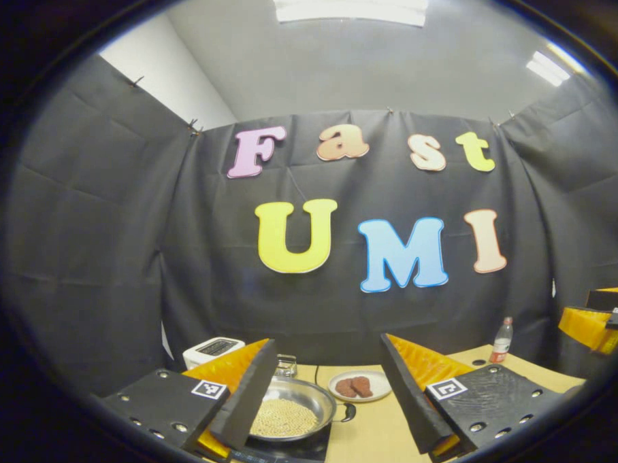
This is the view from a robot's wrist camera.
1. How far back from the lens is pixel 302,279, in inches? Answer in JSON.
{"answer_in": 33.7}
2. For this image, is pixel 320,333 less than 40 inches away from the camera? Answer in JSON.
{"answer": true}
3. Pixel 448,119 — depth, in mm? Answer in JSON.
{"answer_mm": 974}
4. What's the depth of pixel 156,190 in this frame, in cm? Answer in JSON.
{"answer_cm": 92.0}
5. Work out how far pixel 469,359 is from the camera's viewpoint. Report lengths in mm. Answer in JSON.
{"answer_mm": 530}
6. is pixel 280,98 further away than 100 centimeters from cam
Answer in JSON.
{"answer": true}
